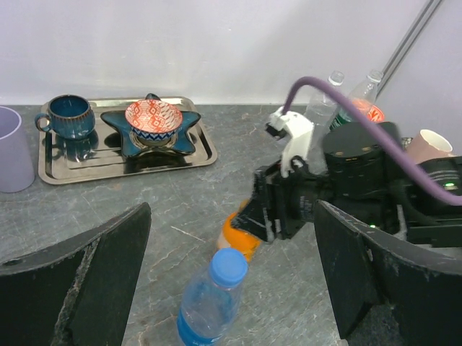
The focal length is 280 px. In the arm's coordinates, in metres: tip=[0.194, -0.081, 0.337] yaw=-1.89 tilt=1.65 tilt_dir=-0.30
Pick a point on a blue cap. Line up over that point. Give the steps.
Blue cap: at (228, 267)
Spot straight below the gripper: (188, 331)
Error right in the picture ≈ 0.021 m
Error up in the picture ≈ 0.023 m
Picture right, in the arm's axes = (cos(yaw), sin(yaw)) = (cos(-1.89), sin(-1.89)) = (-0.314, -0.949)
Picture up, in the arm's axes = (-sin(yaw), cos(yaw)) = (0.949, -0.314)
Move = error right × picture right + error up × picture up = 0.021 × (-0.314, -0.949) + 0.023 × (0.949, -0.314) = (0.015, -0.027) m
Goal = tip + move = (0.194, -0.081) + (0.015, -0.027) = (0.209, -0.108) m
Length of the move = √(0.015² + (-0.027)²) = 0.031 m
Lined up already (within 0.02 m)? 0.031 ≥ 0.02, so no
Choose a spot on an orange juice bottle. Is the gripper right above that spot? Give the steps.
Orange juice bottle: at (234, 238)
Spot straight below the gripper: (188, 331)
Error right in the picture ≈ 0.055 m
Error up in the picture ≈ 0.133 m
Picture right, in the arm's axes = (cos(yaw), sin(yaw)) = (cos(-1.89), sin(-1.89)) = (-0.314, -0.949)
Picture up, in the arm's axes = (-sin(yaw), cos(yaw)) = (0.949, -0.314)
Move = error right × picture right + error up × picture up = 0.055 × (-0.314, -0.949) + 0.133 × (0.949, -0.314) = (0.109, -0.094) m
Goal = tip + move = (0.194, -0.081) + (0.109, -0.094) = (0.303, -0.175) m
Length of the move = √(0.109² + (-0.094)²) = 0.144 m
Lined up (within 0.02 m)? 0.144 ≥ 0.02, so no
